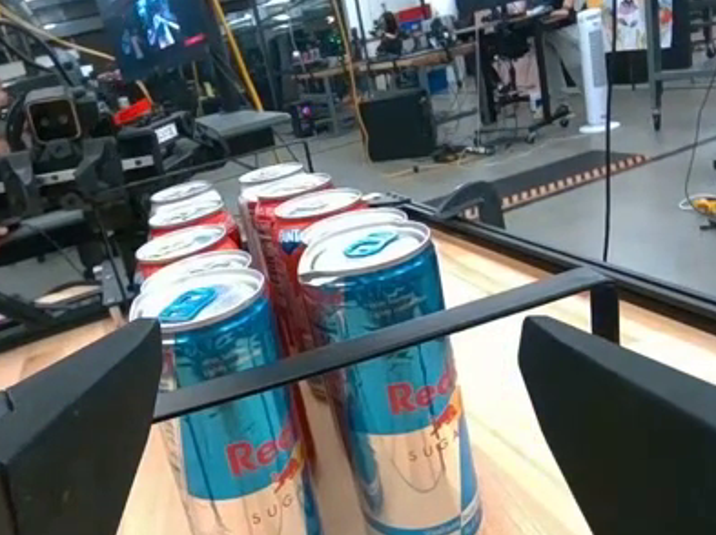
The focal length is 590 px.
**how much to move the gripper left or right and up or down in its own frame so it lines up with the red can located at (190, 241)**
The sideways and vertical offset from the gripper's axis to the red can located at (190, 241) is 2.8 inches left and 2.6 inches down.

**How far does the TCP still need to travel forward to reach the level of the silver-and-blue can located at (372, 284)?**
Around 3.9 inches to go.

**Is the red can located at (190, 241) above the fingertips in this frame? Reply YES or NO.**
YES.

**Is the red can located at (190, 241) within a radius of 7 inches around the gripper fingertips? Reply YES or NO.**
NO

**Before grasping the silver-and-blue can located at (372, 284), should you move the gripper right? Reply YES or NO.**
YES

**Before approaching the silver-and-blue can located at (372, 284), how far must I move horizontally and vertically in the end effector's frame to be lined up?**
The gripper should go 0.7 inches right and 1.4 inches down.

